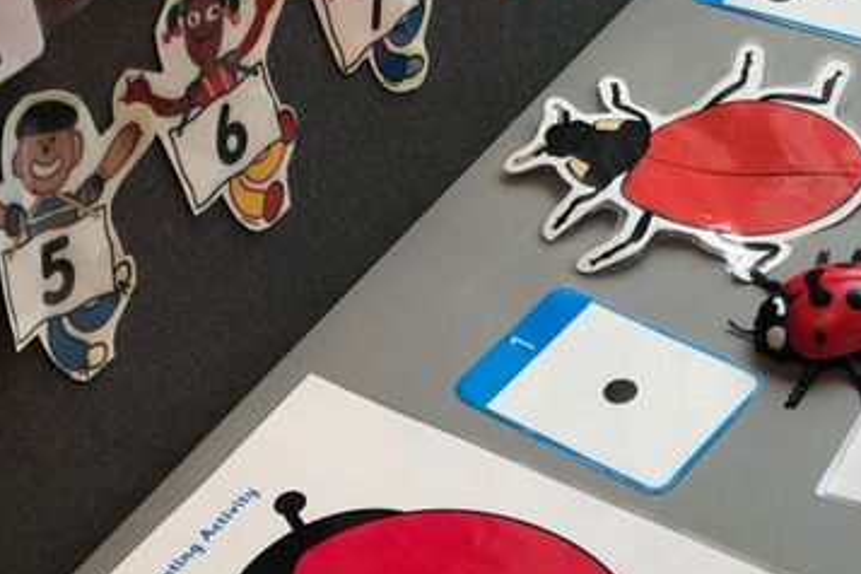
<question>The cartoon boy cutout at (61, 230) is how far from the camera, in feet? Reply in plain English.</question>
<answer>In this image, the depth of the cartoon boy cutout at (61, 230) is roughly 4.4 feet.</answer>
